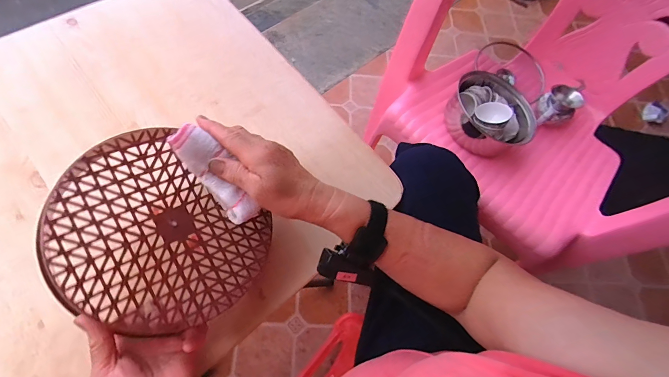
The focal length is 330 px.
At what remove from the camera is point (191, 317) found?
0.321m

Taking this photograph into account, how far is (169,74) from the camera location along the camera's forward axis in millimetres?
510

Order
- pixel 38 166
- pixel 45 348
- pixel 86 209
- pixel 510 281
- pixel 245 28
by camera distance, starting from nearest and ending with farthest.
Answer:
pixel 86 209 < pixel 510 281 < pixel 45 348 < pixel 38 166 < pixel 245 28

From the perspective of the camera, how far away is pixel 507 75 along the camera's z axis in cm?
71.1

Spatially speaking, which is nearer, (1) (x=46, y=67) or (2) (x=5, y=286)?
(2) (x=5, y=286)

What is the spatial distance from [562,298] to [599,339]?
0.062m

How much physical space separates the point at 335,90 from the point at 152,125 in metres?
0.785

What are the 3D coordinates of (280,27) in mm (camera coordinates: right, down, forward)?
(-197, -589, 1198)

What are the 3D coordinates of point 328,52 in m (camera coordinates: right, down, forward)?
(-0.019, -0.479, 1.154)

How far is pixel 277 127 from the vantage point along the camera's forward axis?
0.502 metres

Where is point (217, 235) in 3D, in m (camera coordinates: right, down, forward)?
(-0.124, 0.050, 0.347)

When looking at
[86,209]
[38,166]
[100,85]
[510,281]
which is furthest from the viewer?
[100,85]

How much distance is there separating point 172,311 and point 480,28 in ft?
4.645

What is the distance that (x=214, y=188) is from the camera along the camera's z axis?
13.43 inches

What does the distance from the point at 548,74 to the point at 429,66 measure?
1.373 ft

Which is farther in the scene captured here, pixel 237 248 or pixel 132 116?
pixel 132 116

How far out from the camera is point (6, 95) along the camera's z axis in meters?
0.468

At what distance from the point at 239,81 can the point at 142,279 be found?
0.335 m

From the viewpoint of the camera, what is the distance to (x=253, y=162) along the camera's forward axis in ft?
1.098

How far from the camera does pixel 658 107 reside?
1.409 metres

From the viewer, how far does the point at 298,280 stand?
0.433m

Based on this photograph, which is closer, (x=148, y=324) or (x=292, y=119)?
(x=148, y=324)

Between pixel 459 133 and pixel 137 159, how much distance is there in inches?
21.04
